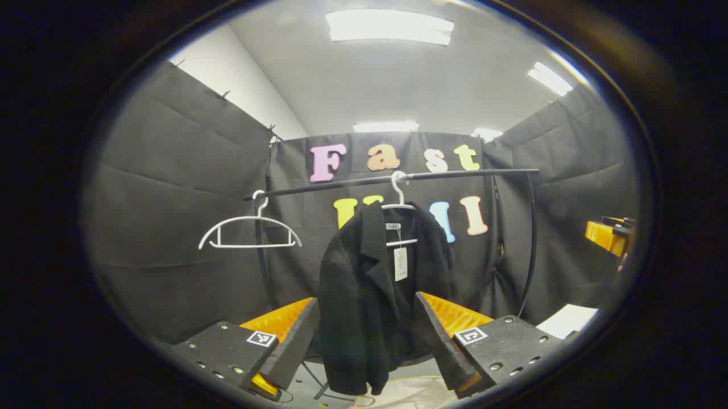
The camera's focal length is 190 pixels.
Which is closest to the camera between the dark rail at 455,174 and the point at 258,322?
Going with the point at 258,322.

Which is closest to the camera between the black jacket at 364,295 and the point at 471,151?
Going with the black jacket at 364,295.

Which is closest to the camera between the point at 477,226 and the point at 293,115?
Going with the point at 477,226.

Which is closest to the camera between the point at 512,151 and the point at 351,107?
Going with the point at 512,151.

Let me know the depth of the point at 430,100.
Depth: 195.2 cm.

Report the point-to-point distance between the black jacket at 364,295 and the dark rail at 455,174.
Just about 42.6 cm.

